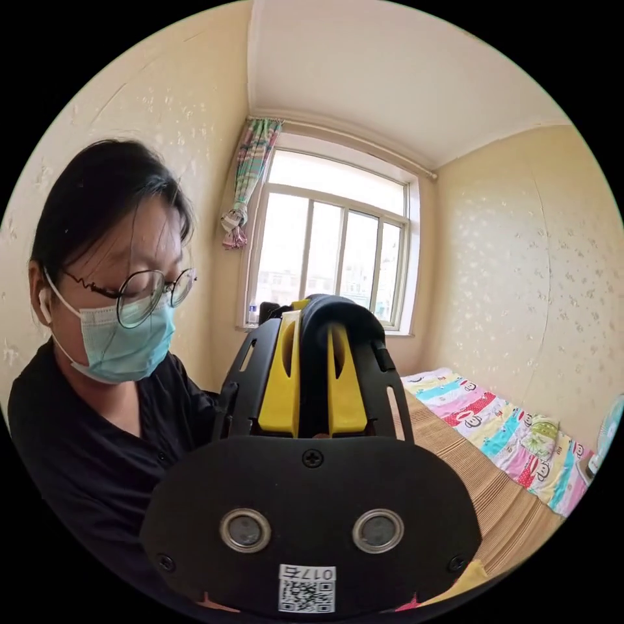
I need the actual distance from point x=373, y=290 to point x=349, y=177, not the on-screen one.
Around 1.35 m.
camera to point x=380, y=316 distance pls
Its depth is about 2.03 m.
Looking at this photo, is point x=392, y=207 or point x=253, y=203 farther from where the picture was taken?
Point x=392, y=207 is deeper.
